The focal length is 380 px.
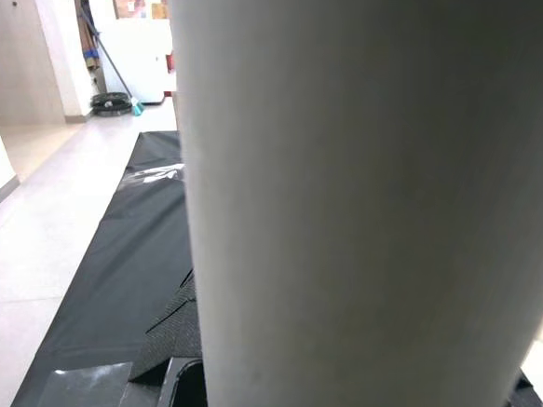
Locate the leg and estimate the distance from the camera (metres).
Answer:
(344,211), 0.044 metres

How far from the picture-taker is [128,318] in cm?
32.6

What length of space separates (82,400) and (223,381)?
0.26 meters

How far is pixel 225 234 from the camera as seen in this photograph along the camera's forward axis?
0.05 m

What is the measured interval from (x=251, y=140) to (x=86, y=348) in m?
0.32

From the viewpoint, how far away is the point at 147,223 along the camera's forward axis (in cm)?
46.2

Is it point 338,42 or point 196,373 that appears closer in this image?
point 338,42

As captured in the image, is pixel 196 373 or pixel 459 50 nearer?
pixel 459 50

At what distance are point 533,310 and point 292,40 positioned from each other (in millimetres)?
48

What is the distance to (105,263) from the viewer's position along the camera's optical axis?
0.39 meters

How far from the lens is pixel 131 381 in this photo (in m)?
0.07

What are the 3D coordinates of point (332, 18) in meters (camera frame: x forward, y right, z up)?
(0.037, 0.006, 0.018)

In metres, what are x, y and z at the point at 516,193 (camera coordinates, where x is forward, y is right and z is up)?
(0.043, 0.028, 0.001)

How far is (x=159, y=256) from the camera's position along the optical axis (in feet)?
1.33

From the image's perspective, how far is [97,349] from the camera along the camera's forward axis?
0.974 ft

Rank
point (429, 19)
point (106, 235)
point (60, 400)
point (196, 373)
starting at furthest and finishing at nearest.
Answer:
point (106, 235) → point (60, 400) → point (196, 373) → point (429, 19)

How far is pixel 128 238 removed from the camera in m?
0.43

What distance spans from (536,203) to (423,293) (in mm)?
16
